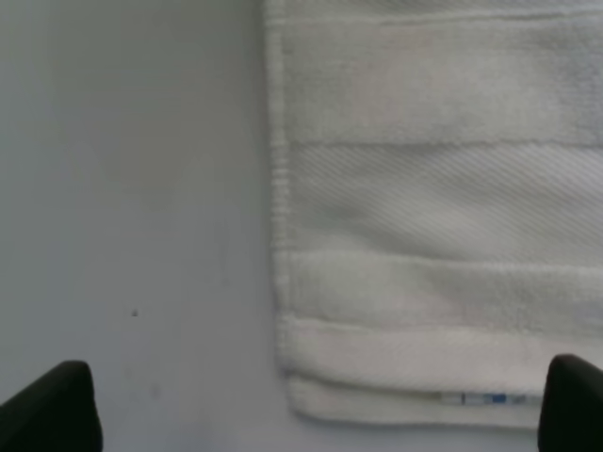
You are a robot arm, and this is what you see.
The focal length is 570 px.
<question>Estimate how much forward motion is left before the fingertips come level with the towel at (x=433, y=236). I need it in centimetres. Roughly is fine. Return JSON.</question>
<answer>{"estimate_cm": 4}</answer>
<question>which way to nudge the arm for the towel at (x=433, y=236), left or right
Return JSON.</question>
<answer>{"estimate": "right"}</answer>
